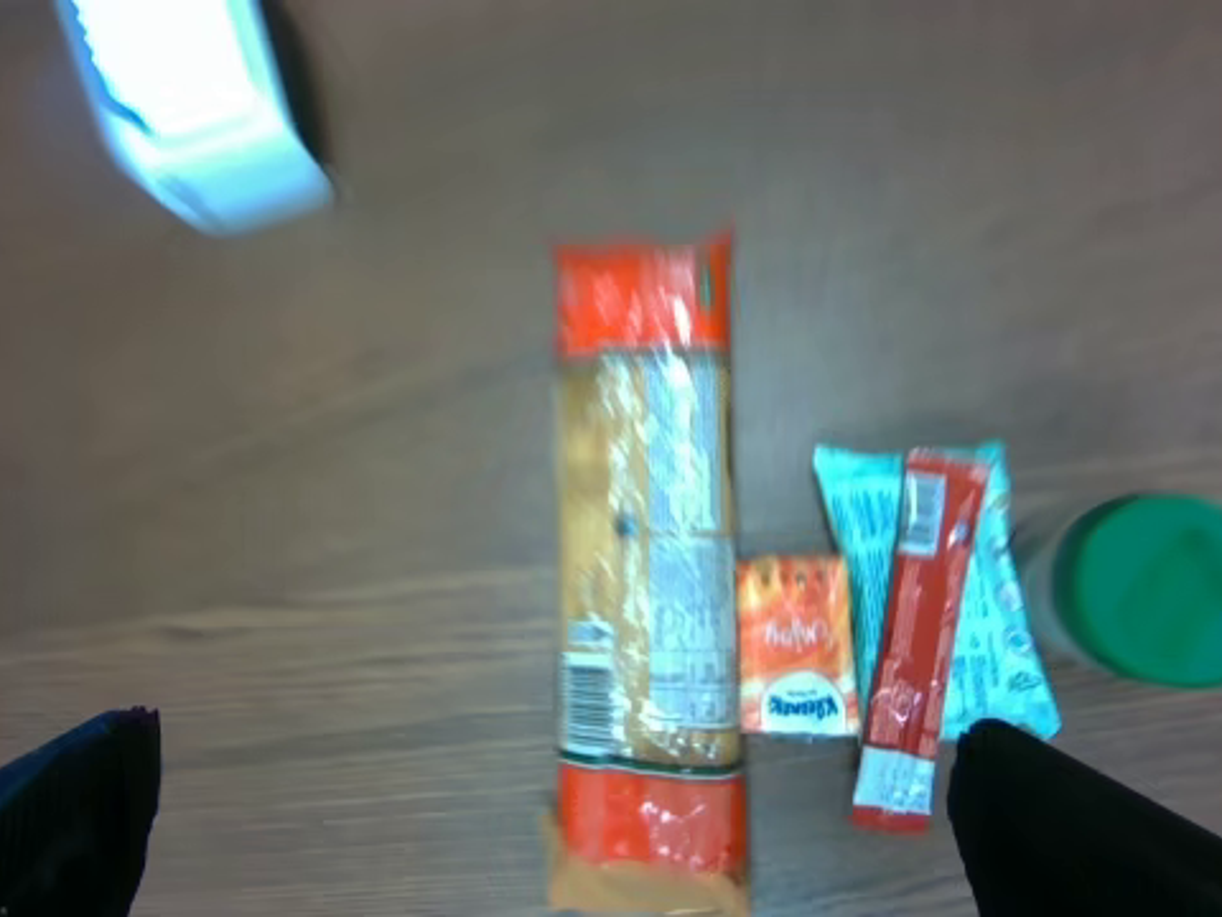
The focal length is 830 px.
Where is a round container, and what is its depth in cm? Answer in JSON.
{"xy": [1159, 589], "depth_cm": 27.6}
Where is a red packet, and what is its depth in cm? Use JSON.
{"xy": [943, 487], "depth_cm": 34.1}
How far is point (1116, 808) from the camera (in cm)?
6.9
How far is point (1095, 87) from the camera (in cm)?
38.2
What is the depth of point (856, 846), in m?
0.362
